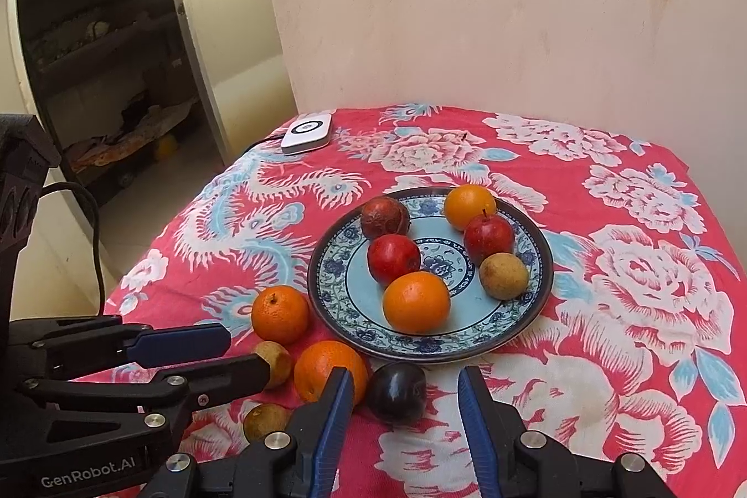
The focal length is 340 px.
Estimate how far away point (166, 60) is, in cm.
189.9
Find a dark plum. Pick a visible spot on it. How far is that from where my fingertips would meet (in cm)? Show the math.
Where the fingertips would meet: pixel (410, 383), depth ≈ 12.9 cm
Dark plum: pixel (399, 392), depth ≈ 14.1 cm
Forward = object depth − fingertip depth = 14.1 − 12.9 = 1.2 cm
Right of the fingertips ≈ -0.5 cm
Down from the fingertips ≈ 0.7 cm
Distance = √(forward² + right² + down²) = √(1.2² + (-0.5)² + 0.7²) = 1.5 cm
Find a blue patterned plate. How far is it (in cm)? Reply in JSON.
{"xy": [352, 298], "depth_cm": 20.1}
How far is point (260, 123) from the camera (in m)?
1.425
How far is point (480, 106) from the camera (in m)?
0.399
